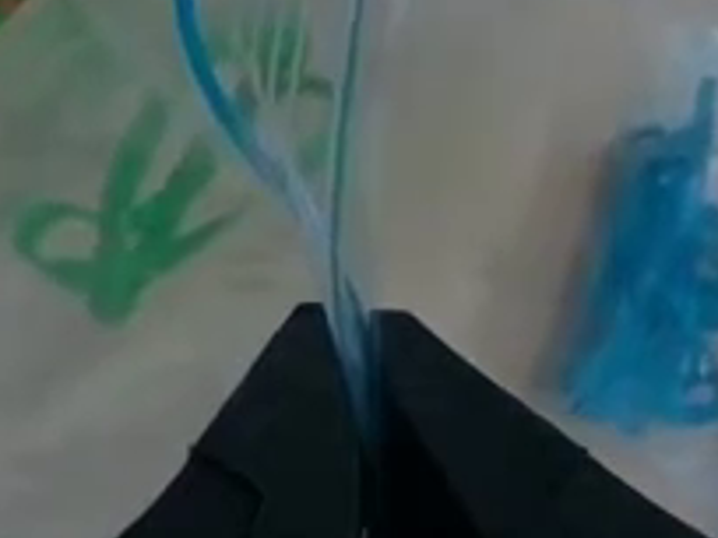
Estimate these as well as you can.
(1) Does pixel <631, 392> lie beyond 20 inches of the camera? Return a boolean.
Solution: false
(2) Please verify whether the lens is less than 8.9 inches from pixel <466, 135>. Return a boolean.
Solution: false
(3) Which of pixel <107, 269> or pixel <420, 258> is the shorter distance from the camera?
Solution: pixel <107, 269>
(4) camera distance: pixel <561, 188> less than pixel <51, 265>? Return a boolean.
Solution: false
(5) Need depth of pixel <621, 191> from the camera. [inches]
Solution: roughly 16.3 inches
(6) Tell me how far it is between pixel <561, 188> and pixel <107, 269>. [inches]
Solution: roughly 6.8 inches
